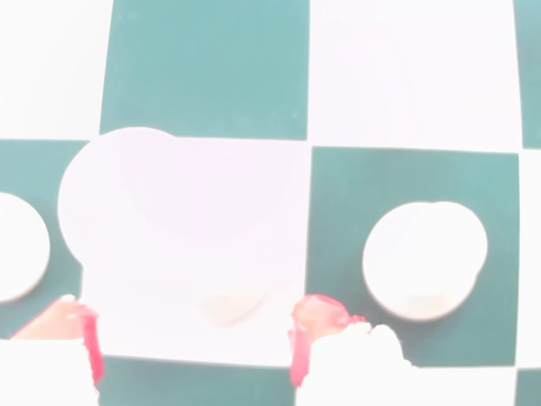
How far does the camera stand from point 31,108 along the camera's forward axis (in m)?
0.133

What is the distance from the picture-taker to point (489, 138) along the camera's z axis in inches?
5.01

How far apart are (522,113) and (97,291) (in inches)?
3.20

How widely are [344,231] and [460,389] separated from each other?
34 millimetres

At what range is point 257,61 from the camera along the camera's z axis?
0.132 meters

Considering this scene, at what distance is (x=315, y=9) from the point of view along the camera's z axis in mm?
133

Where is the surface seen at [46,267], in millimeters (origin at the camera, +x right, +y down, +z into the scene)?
(-39, 12, 128)

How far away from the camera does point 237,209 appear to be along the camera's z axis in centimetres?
12.8

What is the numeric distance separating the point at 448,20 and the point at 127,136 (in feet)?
0.203

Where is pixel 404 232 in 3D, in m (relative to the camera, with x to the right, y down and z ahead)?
(0.020, 0.005, 0.112)

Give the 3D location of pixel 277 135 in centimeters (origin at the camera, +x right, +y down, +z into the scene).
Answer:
(0.1, -1.2, 13.0)

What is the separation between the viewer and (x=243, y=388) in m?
0.122

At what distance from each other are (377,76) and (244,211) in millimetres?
33

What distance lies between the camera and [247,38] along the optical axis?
0.133 m

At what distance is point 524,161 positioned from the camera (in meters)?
0.126

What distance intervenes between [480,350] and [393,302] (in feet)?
0.061

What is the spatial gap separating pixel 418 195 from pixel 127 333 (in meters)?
0.055

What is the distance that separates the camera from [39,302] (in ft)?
0.415
